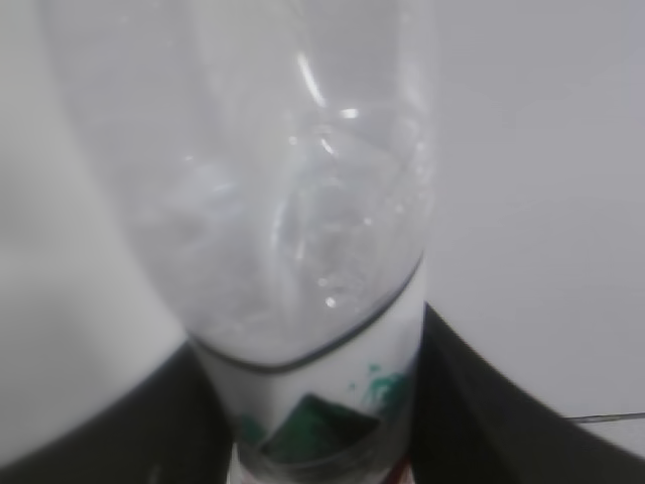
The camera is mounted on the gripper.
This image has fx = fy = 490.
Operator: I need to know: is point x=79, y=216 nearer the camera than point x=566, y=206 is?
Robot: Yes.
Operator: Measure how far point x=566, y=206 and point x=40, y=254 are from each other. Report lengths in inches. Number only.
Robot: 12.6
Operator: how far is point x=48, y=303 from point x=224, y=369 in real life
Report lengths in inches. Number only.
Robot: 5.6
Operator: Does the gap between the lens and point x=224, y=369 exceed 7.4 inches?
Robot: No.
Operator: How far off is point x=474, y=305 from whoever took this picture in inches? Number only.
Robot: 13.9
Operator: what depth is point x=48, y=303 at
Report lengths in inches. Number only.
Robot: 7.9
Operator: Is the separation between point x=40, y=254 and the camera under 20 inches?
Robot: Yes.
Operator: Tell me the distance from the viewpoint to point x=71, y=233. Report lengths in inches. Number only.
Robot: 8.7
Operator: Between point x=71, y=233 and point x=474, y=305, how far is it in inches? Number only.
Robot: 10.3
